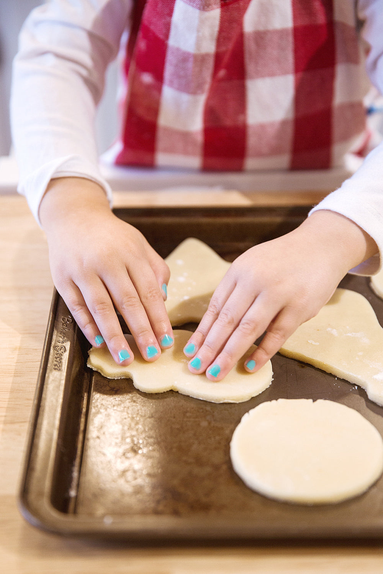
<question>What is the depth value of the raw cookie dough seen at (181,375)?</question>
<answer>41.2 cm from the camera.</answer>
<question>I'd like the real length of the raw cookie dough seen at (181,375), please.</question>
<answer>around 11.0 cm</answer>
